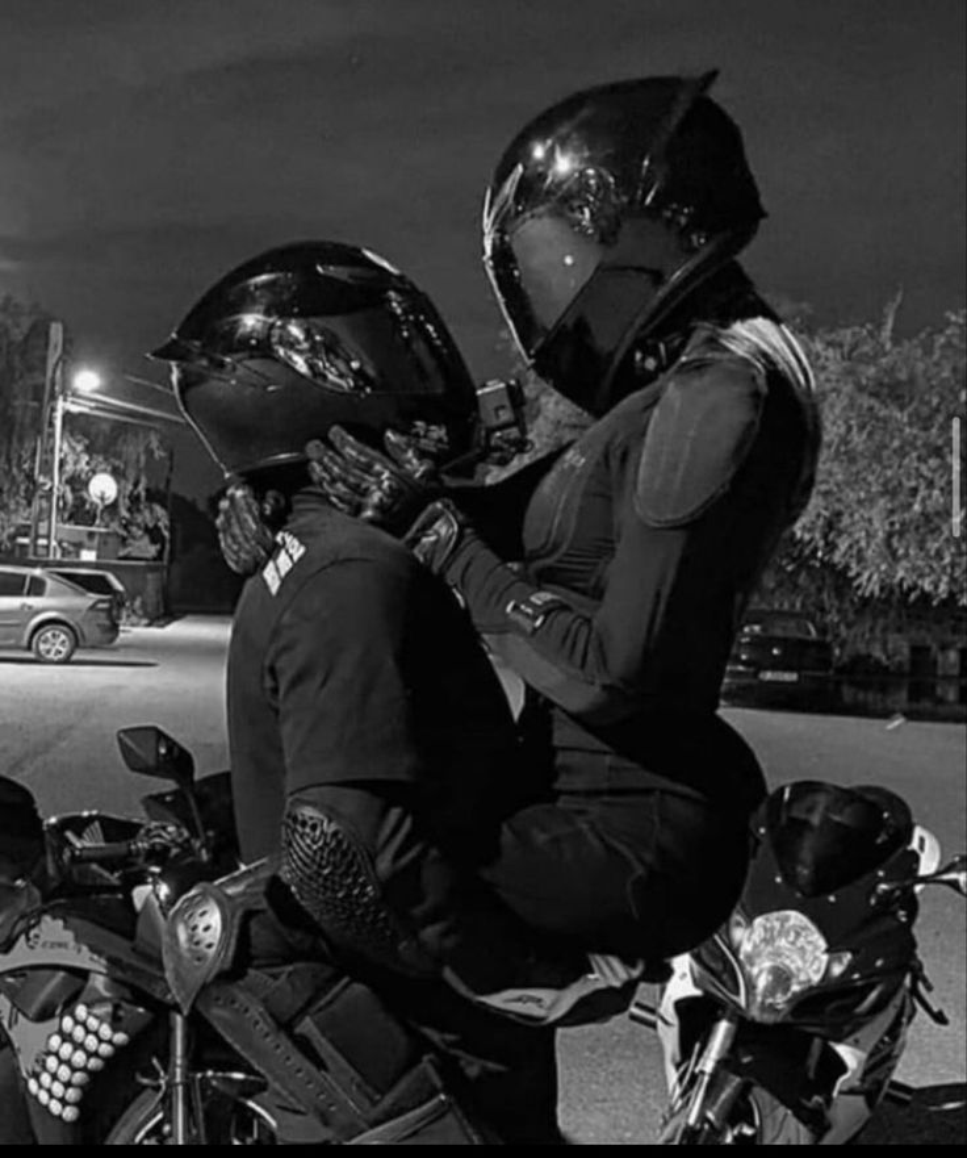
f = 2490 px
Question: Can I get the width of the black riding glove at column 375, row 479?
Answer: About 10 cm.

Question: width of the black motorcycle helmet at column 612, row 222?
Answer: About 27 cm.

Question: Distance between the handlebar grip at column 104, row 852 and the black motorcycle helmet at column 612, row 222 please
Answer: About 107 cm.

Question: How far does the black motorcycle helmet at column 612, row 222 extend at its longest?
Answer: About 38 cm.

Question: Guess how far the black motorcycle helmet at column 612, row 222 is from the lens.
Answer: About 277 cm.

